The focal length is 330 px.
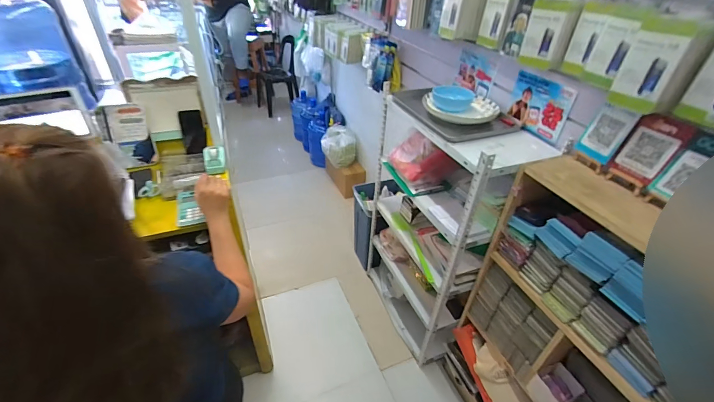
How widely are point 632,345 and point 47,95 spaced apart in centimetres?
172.3

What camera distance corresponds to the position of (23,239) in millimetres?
399

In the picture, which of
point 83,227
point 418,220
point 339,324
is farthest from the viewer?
point 339,324

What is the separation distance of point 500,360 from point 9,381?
121.5cm

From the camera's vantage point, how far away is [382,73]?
60.75 inches

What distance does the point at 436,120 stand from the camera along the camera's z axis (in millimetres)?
1115

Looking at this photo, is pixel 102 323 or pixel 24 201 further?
pixel 102 323

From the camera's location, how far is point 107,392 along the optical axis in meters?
0.501

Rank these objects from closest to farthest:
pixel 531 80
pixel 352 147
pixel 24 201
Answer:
pixel 24 201, pixel 531 80, pixel 352 147

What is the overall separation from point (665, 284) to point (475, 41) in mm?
815

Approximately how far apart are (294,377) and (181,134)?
1.119 metres

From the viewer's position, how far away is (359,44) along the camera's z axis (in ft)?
5.498

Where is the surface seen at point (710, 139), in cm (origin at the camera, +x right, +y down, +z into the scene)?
(64.5, -11.2, 59.4)

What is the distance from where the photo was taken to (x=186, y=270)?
0.583m

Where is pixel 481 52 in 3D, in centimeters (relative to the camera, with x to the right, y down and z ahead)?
(41.4, -49.3, 107.9)

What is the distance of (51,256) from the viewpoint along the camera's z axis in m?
0.420

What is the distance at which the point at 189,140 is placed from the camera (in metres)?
1.146

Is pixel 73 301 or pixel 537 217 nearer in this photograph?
pixel 73 301

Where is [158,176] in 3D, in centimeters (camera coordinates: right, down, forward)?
(-65.9, -8.2, 108.0)

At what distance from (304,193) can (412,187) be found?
1422 millimetres

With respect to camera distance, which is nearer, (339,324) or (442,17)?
(442,17)

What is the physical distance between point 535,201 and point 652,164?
0.244 meters

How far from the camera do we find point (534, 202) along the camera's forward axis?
868 millimetres
